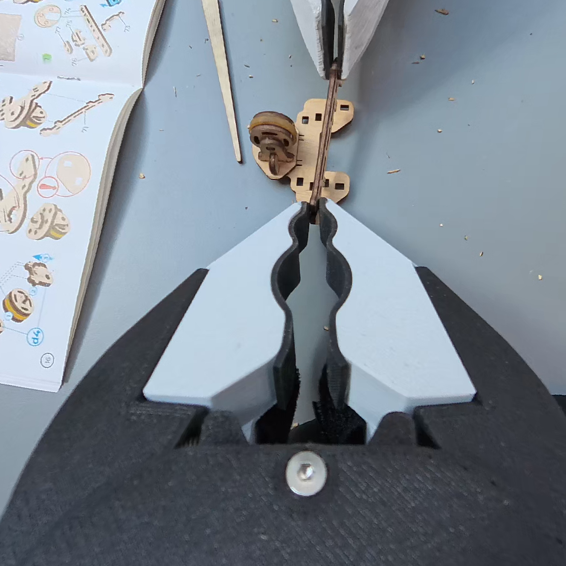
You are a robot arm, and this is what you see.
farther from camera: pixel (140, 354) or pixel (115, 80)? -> Comparing pixel (115, 80) and pixel (140, 354), the more distant object is pixel (115, 80).
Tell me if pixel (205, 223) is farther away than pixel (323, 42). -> yes
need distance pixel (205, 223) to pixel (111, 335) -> The 3D distance between pixel (205, 223) and pixel (111, 335) comes to 6.6 centimeters.
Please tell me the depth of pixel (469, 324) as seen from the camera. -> The distance from the camera to pixel (469, 324) comes out to 7.7 centimeters.
